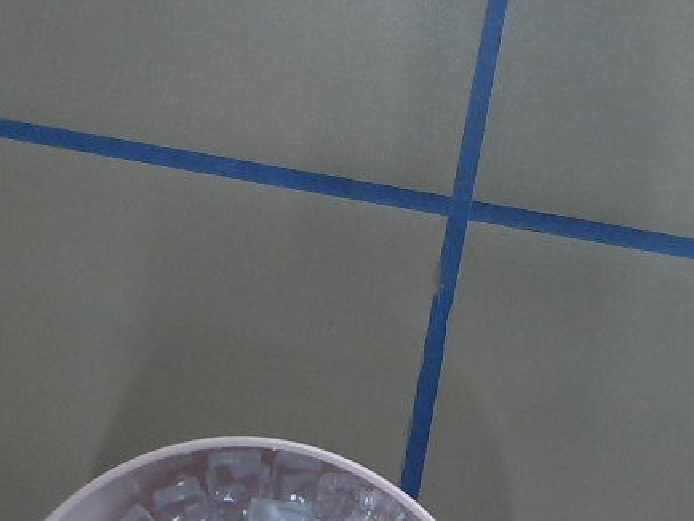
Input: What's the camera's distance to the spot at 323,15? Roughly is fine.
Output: Somewhere near 38 centimeters.
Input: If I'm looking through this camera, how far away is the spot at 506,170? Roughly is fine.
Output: 37 centimeters or so.
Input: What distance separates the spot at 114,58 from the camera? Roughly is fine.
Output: About 39 centimeters from the camera.
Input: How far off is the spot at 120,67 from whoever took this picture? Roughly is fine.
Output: Maybe 39 centimeters.
